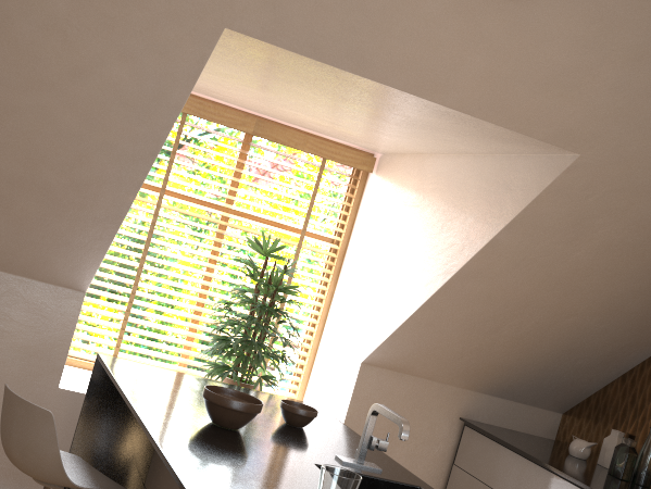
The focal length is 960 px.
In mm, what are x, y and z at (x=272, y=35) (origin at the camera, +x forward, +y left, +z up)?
(3219, 179, 701)

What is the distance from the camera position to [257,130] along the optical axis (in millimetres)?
5193

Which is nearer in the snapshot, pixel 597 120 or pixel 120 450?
pixel 597 120

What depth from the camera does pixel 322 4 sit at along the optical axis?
3.12 metres

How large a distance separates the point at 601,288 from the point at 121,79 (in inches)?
93.4

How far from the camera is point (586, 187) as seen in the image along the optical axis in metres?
3.87

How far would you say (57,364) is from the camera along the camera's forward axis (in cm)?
441

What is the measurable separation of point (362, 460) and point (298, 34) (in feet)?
4.71

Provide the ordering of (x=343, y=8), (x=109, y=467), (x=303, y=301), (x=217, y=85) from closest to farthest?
(x=343, y=8)
(x=109, y=467)
(x=217, y=85)
(x=303, y=301)

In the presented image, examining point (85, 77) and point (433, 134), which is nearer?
point (85, 77)

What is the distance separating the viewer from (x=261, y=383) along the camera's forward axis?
478 cm

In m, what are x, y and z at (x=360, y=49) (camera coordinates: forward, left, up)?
(3.28, -0.12, 0.66)

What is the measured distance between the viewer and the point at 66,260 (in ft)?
13.9

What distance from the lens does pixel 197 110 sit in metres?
5.07

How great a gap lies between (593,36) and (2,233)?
8.19ft

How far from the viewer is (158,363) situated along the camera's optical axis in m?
5.16

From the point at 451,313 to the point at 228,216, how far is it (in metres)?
1.36

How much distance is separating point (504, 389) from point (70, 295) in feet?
7.67

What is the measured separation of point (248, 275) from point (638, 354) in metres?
1.99

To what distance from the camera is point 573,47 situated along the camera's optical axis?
3288mm

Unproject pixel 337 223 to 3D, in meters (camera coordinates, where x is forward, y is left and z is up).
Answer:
(5.56, -0.07, 0.12)

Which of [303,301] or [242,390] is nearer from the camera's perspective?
[242,390]

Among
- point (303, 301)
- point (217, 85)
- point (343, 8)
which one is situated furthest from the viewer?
point (303, 301)
